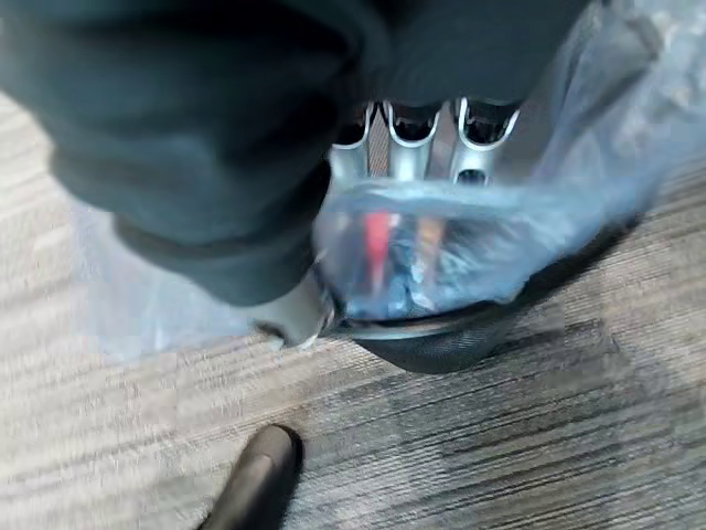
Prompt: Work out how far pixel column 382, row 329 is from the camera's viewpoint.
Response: 181 millimetres

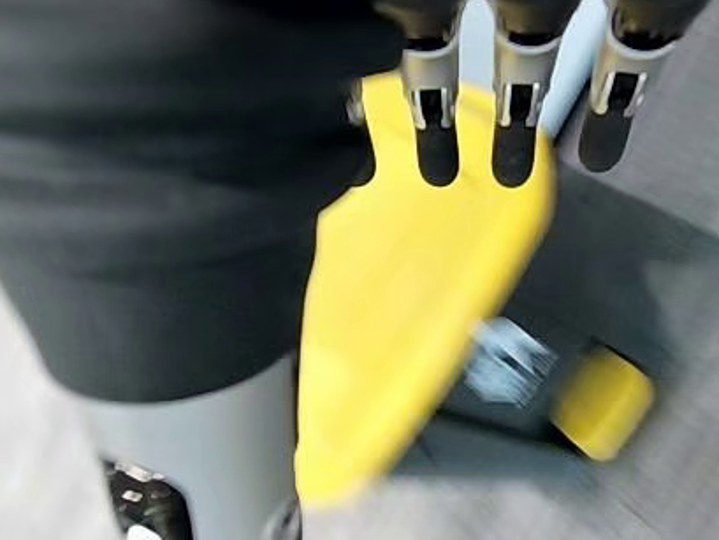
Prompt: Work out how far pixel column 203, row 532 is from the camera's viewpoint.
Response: 79 millimetres

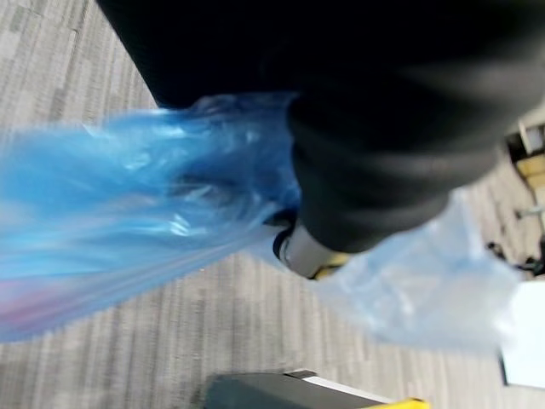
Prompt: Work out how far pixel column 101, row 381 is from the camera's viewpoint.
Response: 501 millimetres

